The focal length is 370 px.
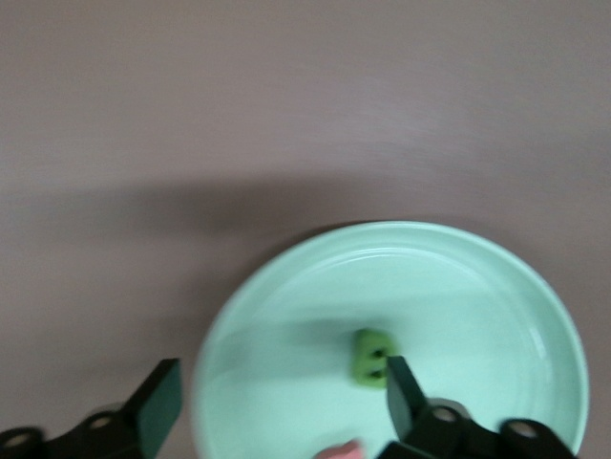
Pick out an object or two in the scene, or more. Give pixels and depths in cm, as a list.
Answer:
- green letter (373, 357): 20.1 cm

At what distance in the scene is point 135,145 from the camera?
0.632 feet

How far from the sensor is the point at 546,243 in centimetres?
20.0

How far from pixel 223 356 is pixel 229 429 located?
0.045 meters

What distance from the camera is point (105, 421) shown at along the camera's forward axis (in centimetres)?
10.4

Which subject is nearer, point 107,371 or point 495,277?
point 495,277

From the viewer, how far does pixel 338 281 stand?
0.653 feet

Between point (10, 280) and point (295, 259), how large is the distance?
0.163 metres

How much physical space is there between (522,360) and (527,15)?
0.180 m

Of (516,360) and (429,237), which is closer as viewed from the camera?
(429,237)

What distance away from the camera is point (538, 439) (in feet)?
0.303

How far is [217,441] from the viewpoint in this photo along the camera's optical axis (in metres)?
0.198

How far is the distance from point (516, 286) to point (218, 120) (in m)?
0.176

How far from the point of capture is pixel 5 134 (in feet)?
0.630

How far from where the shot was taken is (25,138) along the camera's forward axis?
0.192 m

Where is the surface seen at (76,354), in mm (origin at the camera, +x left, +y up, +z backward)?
(134, -71, -212)

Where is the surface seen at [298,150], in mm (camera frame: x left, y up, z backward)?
(5, 42, -193)
